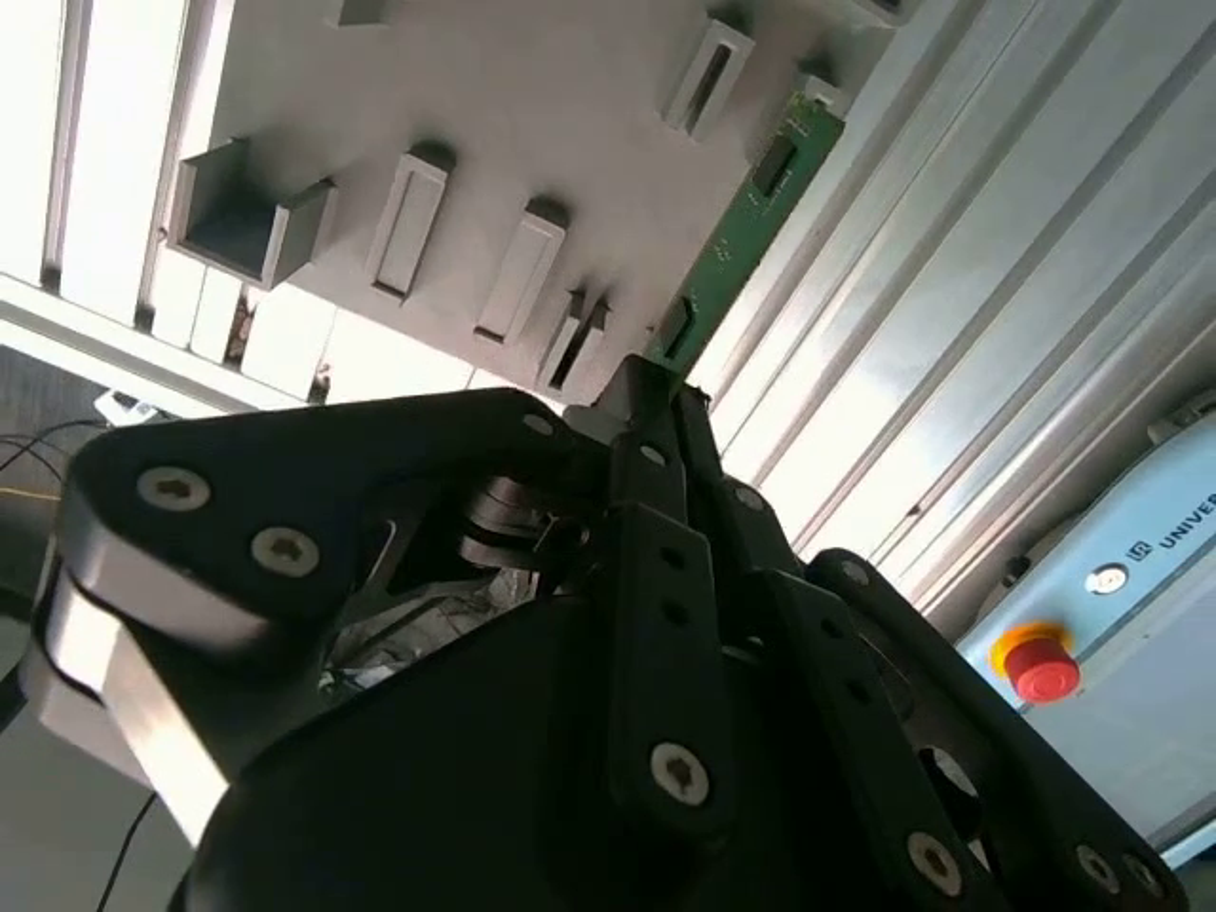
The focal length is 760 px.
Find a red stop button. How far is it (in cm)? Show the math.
Location: (1040, 669)
Endpoints: (1026, 640), (1058, 699)
Size in the image = √((1058 - 1026)² + (699 - 640)²) = 67 px
Real size ≈ 3.0 cm
Distance = focal length · real size / size in the image = 760 · 3.0 / 67 = 34.0 cm
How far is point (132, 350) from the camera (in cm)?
33.5
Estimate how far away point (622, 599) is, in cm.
8.3
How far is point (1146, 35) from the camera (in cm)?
25.5
